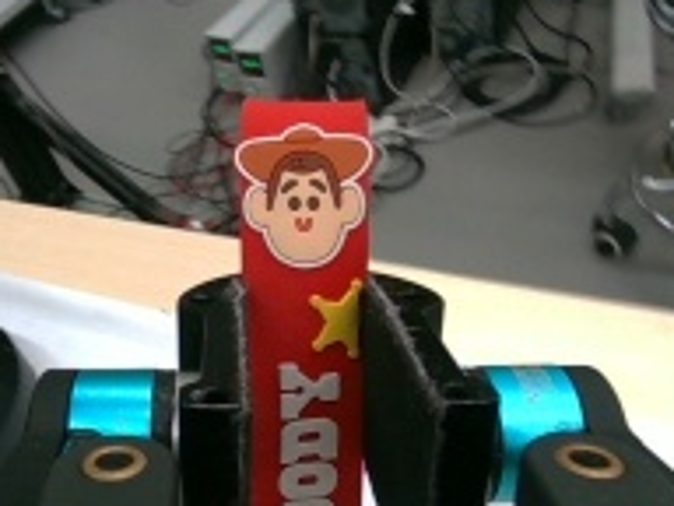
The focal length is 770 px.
- Roughly how far is pixel 528,258 from the red Woody-print strap near 300,402 in the actual scene? In feet, please. Round it. Number only.
= 4
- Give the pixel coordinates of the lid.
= no lid in view
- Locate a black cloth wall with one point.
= not in view
- Is distance camera to pixel 103,493 smaller than 0.5 feet? (yes/no)
= yes
- Let me know the depth of pixel 166,43. In feet, please. Round it. Number only.
= 7
